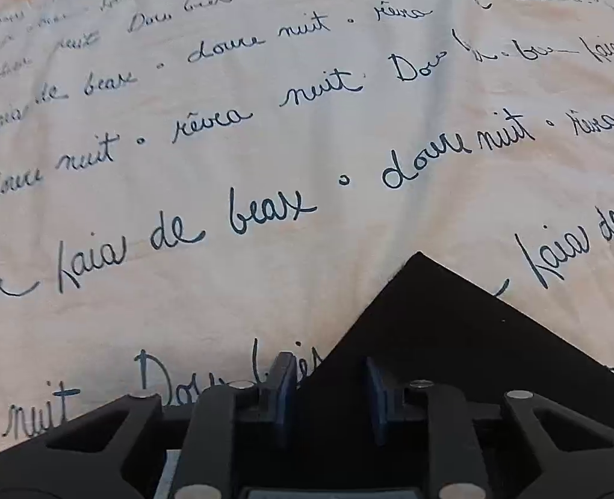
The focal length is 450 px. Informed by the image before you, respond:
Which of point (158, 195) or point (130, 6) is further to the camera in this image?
point (130, 6)

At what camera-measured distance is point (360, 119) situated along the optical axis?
0.717ft

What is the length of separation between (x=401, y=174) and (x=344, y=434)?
0.400 feet

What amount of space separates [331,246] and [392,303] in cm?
4.9

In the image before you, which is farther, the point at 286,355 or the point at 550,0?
the point at 550,0

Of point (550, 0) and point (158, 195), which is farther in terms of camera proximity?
point (550, 0)

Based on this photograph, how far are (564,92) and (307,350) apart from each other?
21.2cm

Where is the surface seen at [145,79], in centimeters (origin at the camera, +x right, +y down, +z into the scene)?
(-10.0, -10.5, 25.1)

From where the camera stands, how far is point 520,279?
0.171 meters

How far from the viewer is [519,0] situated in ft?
0.923

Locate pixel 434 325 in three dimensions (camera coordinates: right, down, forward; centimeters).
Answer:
(4.0, 2.4, 13.6)

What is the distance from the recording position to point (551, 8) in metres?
0.278

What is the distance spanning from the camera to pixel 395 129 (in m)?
0.214

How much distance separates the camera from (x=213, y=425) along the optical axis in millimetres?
73

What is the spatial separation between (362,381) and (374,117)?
0.463 feet

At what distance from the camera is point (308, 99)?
0.229 m

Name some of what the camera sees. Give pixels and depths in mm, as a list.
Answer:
- pants [463,330]: 134 mm
- bedspread [275,96]: 232 mm

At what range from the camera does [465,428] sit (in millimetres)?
71
